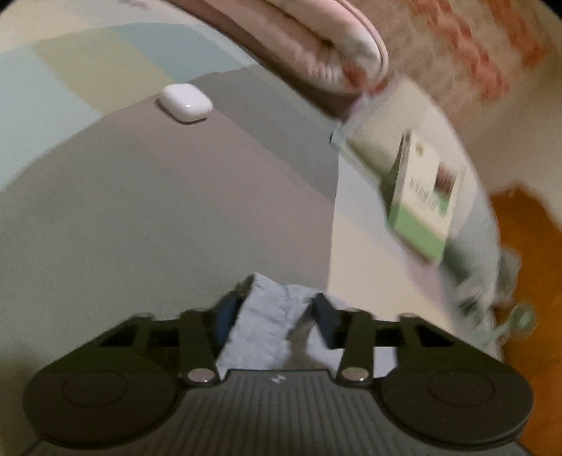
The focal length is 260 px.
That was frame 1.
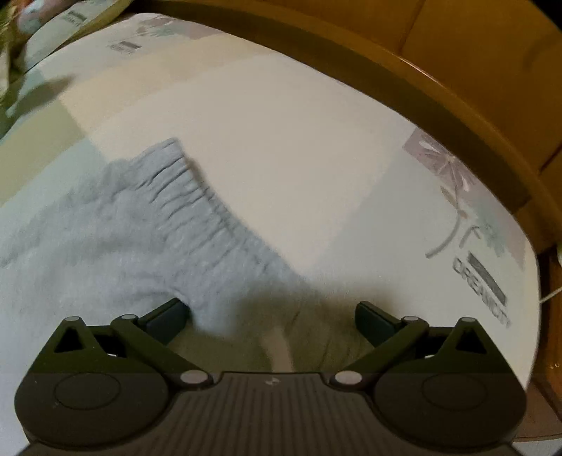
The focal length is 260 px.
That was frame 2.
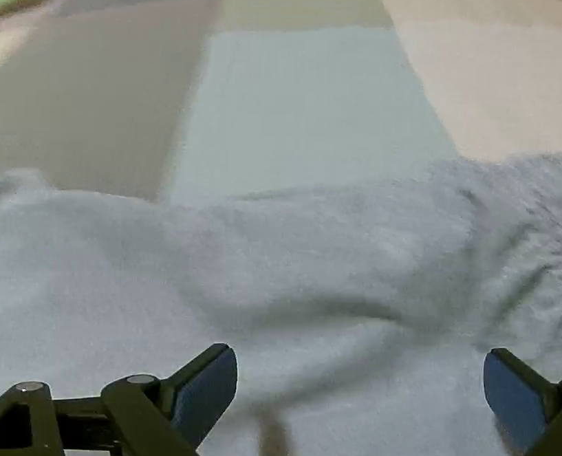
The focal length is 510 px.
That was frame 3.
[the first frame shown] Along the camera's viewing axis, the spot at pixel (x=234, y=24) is 46.0cm out.
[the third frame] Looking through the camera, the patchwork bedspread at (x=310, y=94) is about 34.9cm away.
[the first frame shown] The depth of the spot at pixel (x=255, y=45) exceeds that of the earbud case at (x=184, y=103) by 28.2cm.
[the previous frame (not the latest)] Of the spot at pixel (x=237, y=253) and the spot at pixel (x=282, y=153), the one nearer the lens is the spot at pixel (x=237, y=253).
